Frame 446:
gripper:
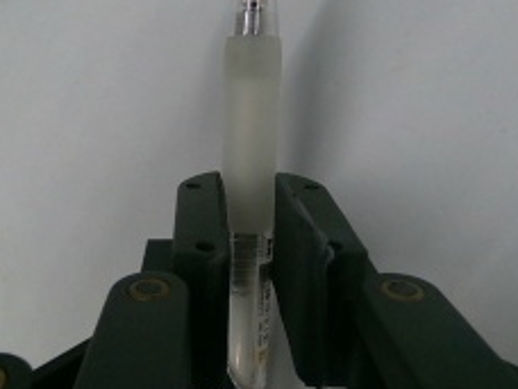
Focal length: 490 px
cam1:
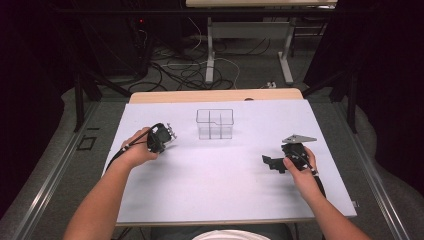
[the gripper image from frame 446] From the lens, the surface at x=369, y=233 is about 12 cm away.
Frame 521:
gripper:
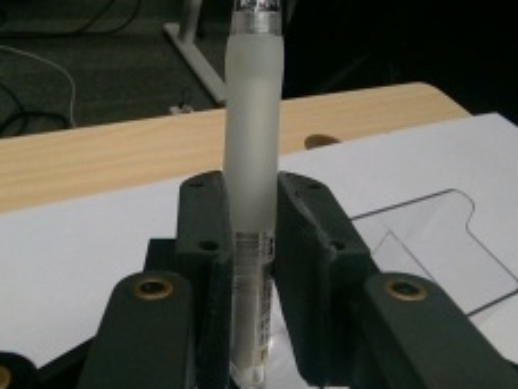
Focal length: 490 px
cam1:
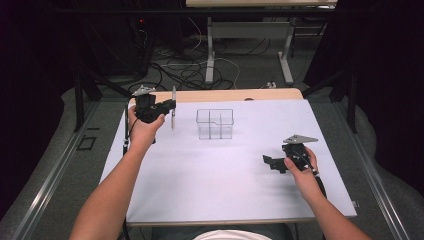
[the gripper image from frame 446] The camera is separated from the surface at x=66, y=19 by 14 cm.
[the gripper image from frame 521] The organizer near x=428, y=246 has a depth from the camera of 30 cm.
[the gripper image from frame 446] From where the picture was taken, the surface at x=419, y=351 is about 6 cm away.
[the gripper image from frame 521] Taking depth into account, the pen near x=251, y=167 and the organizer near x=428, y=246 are 23 cm apart.
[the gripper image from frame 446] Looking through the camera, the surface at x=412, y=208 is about 11 cm away.
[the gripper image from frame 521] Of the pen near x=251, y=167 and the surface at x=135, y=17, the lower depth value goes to the pen near x=251, y=167.
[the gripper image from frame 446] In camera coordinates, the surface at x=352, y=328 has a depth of 8 cm.
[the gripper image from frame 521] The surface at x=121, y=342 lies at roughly 6 cm from the camera.
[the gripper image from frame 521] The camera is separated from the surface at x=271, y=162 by 10 cm.
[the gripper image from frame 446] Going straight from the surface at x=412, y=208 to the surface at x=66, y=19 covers 11 cm.
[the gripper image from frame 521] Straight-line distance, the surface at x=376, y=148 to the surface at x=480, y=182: 11 cm.
